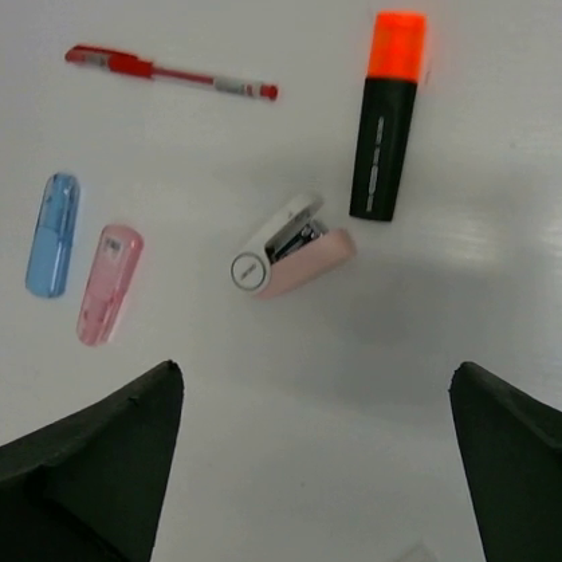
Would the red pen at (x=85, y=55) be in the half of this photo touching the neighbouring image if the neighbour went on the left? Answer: yes
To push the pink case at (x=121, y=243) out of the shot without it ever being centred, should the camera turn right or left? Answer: right
